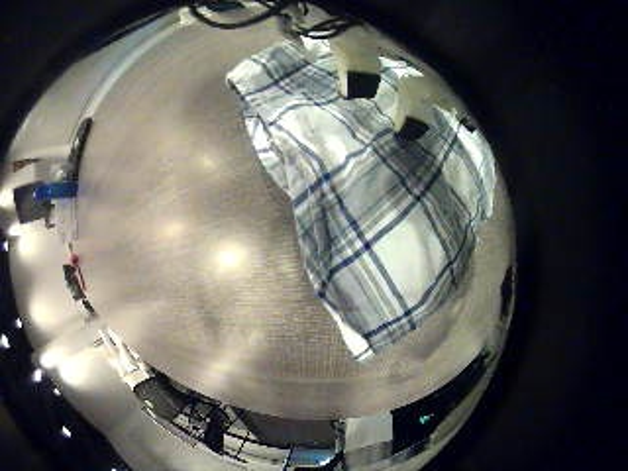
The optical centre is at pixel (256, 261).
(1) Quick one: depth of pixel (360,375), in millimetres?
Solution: The camera sees pixel (360,375) at a depth of 87 mm.
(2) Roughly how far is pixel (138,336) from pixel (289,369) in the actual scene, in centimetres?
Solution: From pixel (138,336) to pixel (289,369) it is 28.7 cm.
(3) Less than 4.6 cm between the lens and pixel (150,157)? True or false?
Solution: False
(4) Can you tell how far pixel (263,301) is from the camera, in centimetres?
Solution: Pixel (263,301) lies at roughly 10.0 cm from the camera.
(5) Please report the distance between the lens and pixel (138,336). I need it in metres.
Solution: Pixel (138,336) appears at a camera distance of 0.218 m.
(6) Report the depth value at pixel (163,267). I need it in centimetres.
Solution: From where the picture was taken, pixel (163,267) is about 13.1 cm away.
